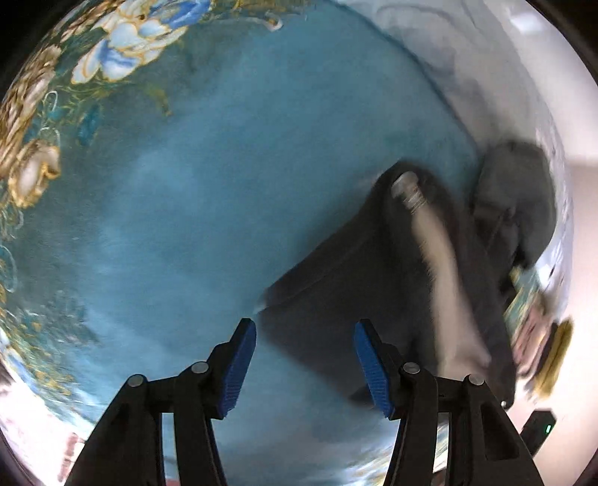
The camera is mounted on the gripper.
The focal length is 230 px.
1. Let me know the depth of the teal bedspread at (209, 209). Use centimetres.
The camera sees the teal bedspread at (209, 209) at a depth of 16.8 centimetres.
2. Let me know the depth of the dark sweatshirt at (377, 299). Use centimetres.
The camera sees the dark sweatshirt at (377, 299) at a depth of 21.8 centimetres.
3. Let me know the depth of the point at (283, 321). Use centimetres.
The camera sees the point at (283, 321) at a depth of 20.0 centimetres.
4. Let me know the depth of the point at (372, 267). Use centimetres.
The camera sees the point at (372, 267) at a depth of 21.1 centimetres.
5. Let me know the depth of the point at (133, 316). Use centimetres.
The camera sees the point at (133, 316) at a depth of 16.1 centimetres.
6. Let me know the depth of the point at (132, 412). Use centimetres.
The camera sees the point at (132, 412) at a depth of 4.4 centimetres.
